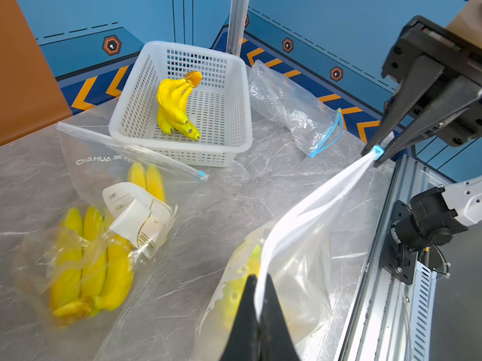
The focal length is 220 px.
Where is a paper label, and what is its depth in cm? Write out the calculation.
Pixel: (145, 217)
Endpoints: (105, 202), (167, 234)
Apparent span = √((167 - 105)² + (234 - 202)²) = 70 px
Physical span ≈ 9.3 cm
Distance from the camera = focal length × physical span / apparent span = 220 × 9.3 / 70 = 29.2 cm
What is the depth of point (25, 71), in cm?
42.6
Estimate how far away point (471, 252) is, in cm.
55.8
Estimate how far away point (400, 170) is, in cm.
68.0
